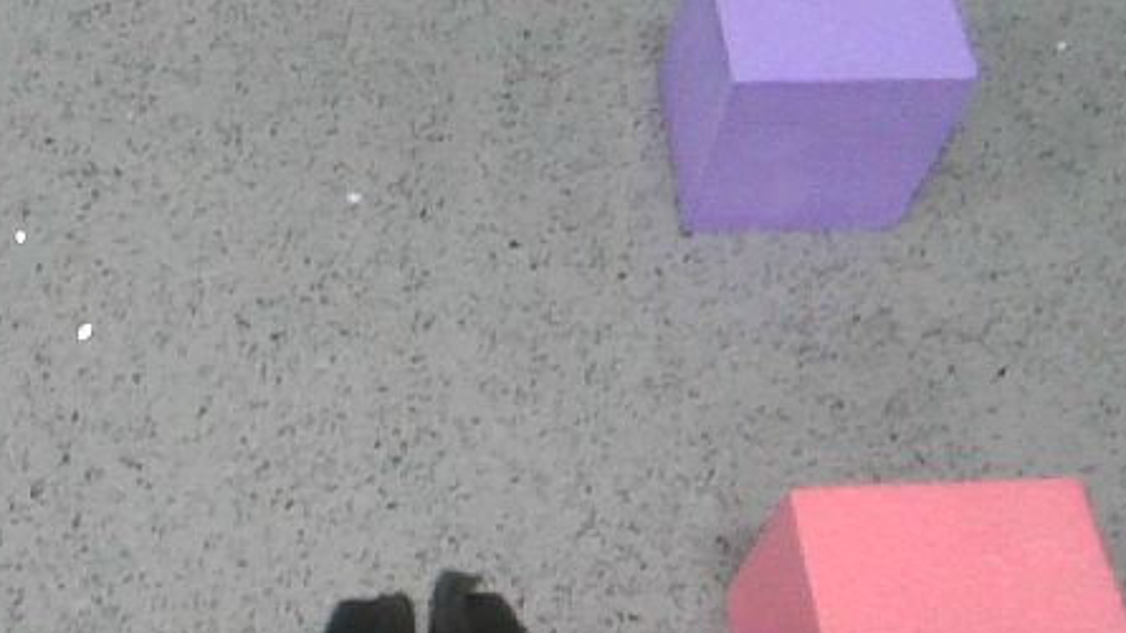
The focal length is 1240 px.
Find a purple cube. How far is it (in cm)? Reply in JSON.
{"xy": [816, 64], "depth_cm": 30.6}
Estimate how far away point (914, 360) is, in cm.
33.4
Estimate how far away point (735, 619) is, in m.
0.290
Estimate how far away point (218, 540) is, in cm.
30.6
